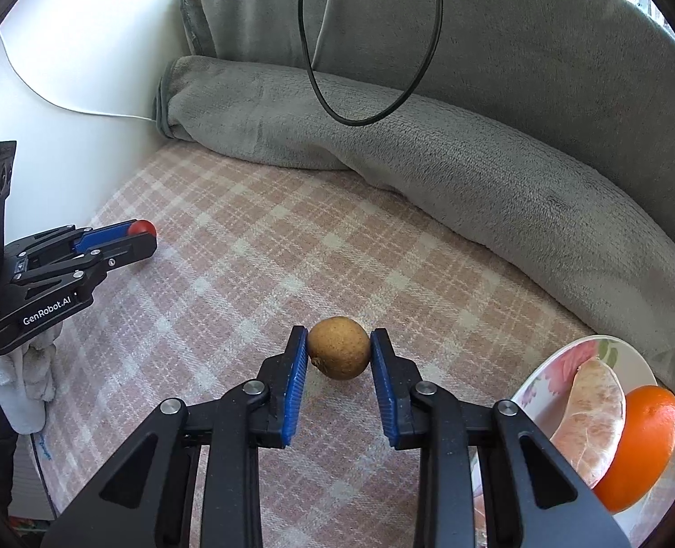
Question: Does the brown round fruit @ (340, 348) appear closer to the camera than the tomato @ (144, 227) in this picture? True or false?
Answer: true

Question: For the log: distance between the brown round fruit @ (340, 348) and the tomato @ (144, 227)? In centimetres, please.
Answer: about 16.3 cm

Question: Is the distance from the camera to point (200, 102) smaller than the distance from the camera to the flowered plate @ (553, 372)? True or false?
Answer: false

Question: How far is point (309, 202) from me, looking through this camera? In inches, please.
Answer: about 7.7 in

